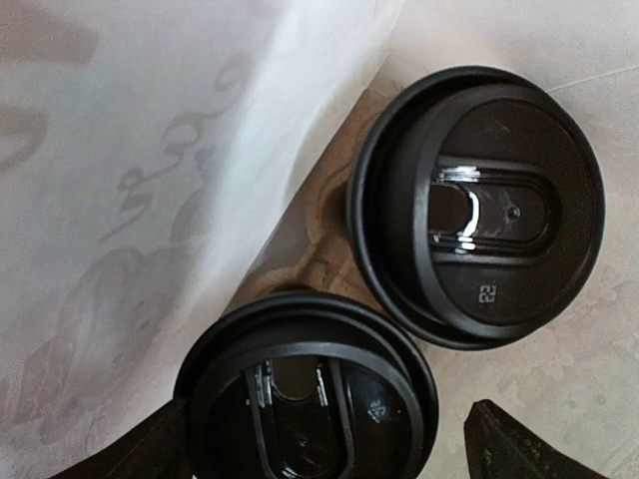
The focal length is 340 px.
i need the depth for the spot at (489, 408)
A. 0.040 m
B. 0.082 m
B. 0.082 m
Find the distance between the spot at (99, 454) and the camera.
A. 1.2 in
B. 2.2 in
B. 2.2 in
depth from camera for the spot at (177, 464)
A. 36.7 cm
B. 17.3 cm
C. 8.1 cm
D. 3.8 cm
C. 8.1 cm
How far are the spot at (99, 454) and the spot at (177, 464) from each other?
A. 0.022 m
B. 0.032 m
B. 0.032 m
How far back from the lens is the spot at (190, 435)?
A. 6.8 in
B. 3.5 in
B. 3.5 in
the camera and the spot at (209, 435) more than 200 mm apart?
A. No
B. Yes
A. No
